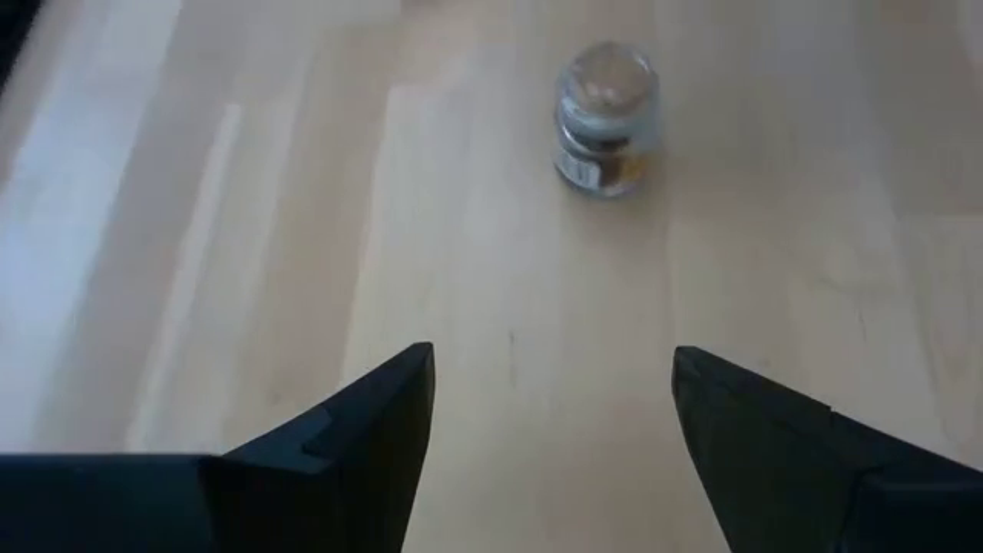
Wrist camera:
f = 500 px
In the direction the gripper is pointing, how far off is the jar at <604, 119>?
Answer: approximately 9.7 centimeters
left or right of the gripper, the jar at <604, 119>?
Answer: right
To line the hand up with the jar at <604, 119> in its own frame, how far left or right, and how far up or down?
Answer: right: 3.0 centimeters, then up: 4.9 centimeters
